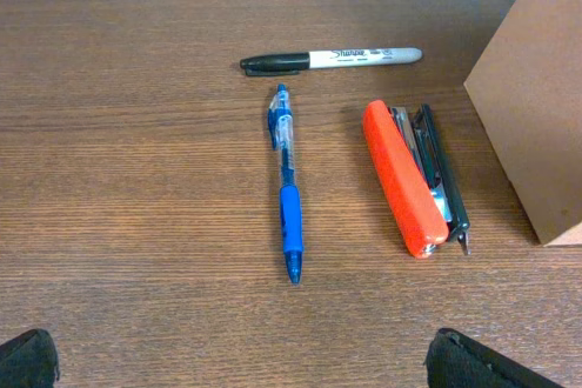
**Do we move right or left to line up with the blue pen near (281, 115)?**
Right.

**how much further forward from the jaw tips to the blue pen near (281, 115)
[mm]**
Approx. 184 mm.

